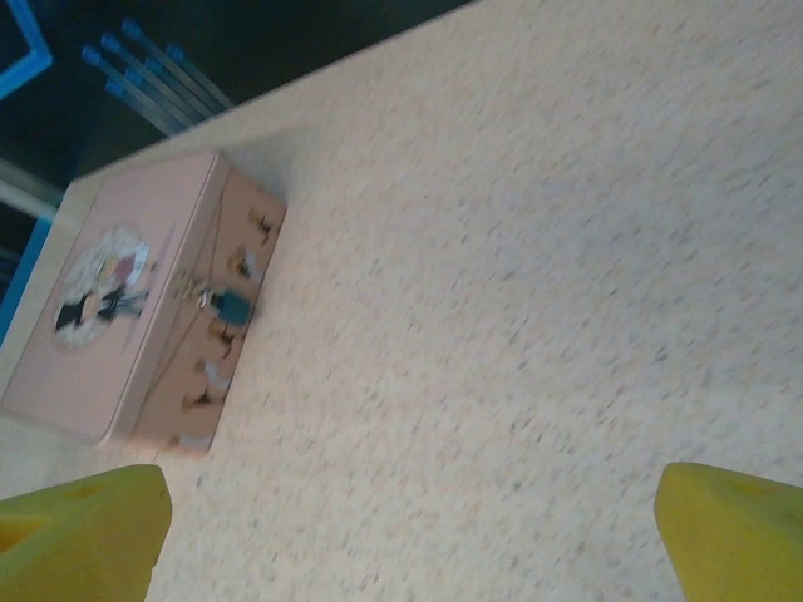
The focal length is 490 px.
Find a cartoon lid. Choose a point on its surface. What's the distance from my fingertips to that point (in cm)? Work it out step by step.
Where the fingertips would meet: pixel (410, 488), depth ≈ 9.3 cm
Cartoon lid: pixel (77, 369), depth ≈ 37.4 cm
Forward = object depth - fingertip depth = 37.4 - 9.3 = 28.1 cm
Right of the fingertips ≈ -25.2 cm
Down from the fingertips ≈ 1.4 cm
Straight-line distance = sqrt(forward^2 + right^2 + down^2) = sqrt(28.1^2 + (-25.2)^2 + 1.4^2) = 37.8 cm
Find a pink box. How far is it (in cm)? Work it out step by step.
Pixel: (127, 363)
Edges: (98, 442), (200, 154)
Apparent span = sqrt((200 - 98)^2 + (442 - 154)^2) = 306 px
True span ≈ 23.2 cm
Depth = focal length * true span / apparent span = 490 * 23.2 / 306 = 37.2 cm
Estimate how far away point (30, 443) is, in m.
0.528
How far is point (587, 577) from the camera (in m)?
0.234
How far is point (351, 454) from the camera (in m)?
0.325
